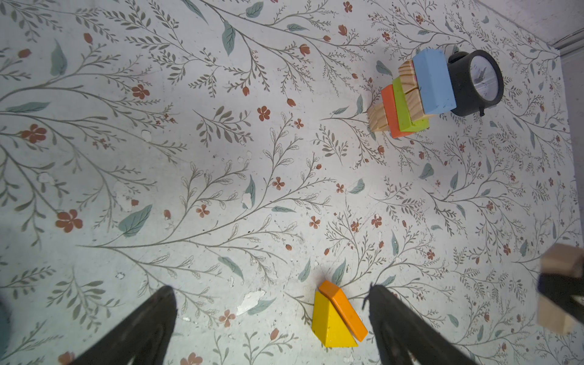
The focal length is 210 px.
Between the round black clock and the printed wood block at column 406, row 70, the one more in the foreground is the printed wood block.
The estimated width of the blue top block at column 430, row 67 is 0.032 meters.
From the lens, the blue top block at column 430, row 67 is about 0.208 meters away.
